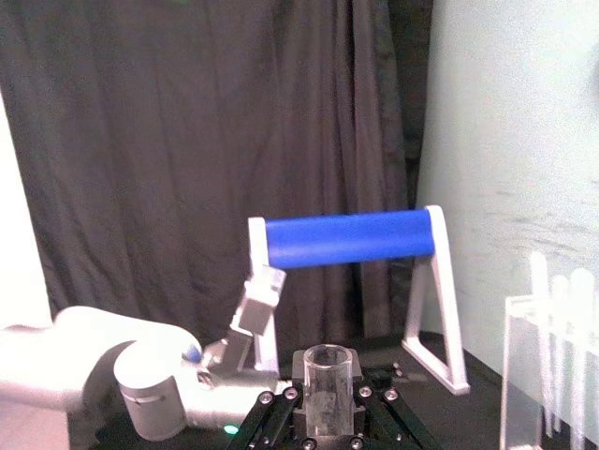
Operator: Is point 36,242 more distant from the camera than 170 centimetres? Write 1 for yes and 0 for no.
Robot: 0
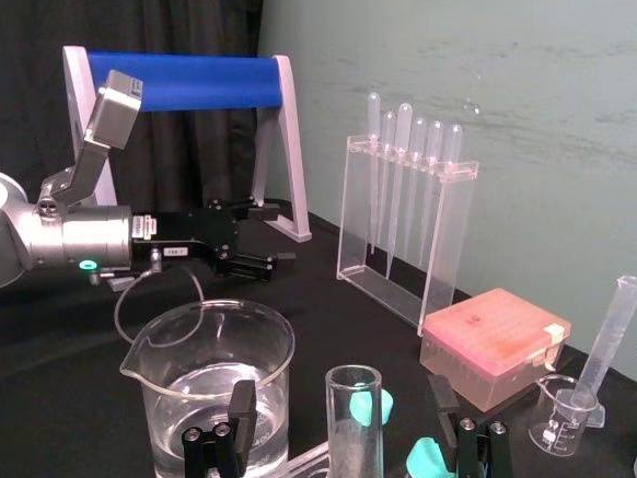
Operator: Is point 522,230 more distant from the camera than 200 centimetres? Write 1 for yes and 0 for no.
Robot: 0
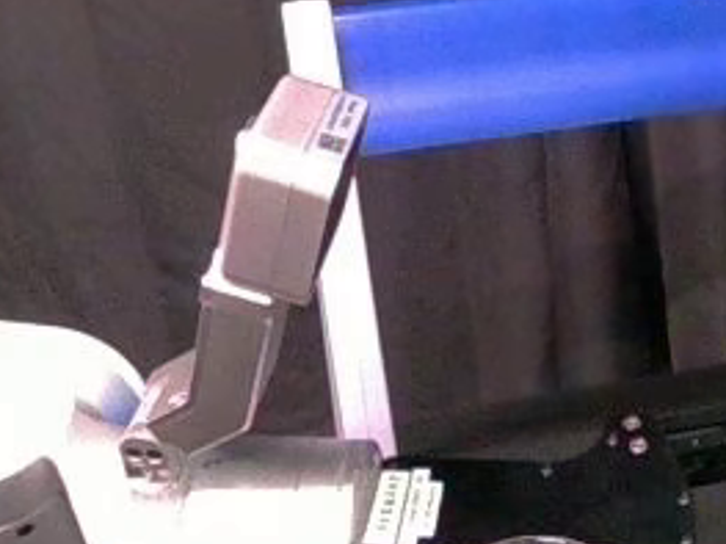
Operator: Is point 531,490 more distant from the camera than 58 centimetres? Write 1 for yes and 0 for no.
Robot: 0
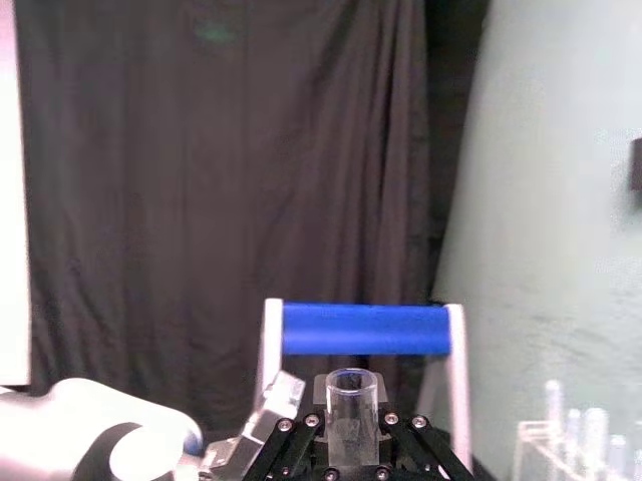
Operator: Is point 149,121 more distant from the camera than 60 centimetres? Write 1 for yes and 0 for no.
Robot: 1
